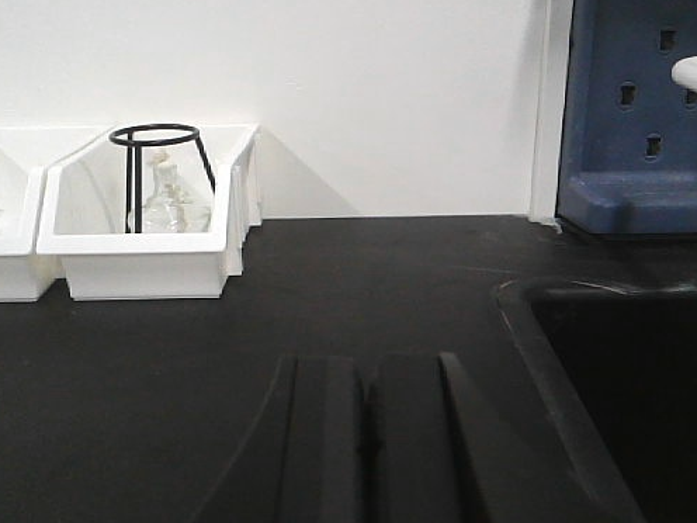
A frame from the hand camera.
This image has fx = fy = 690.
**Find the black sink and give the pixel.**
(675, 398)

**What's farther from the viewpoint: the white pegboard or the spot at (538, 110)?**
no white pegboard in view

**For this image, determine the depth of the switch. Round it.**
switch not visible

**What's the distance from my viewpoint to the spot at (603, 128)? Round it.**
about 75 cm

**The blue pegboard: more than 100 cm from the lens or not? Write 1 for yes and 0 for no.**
0

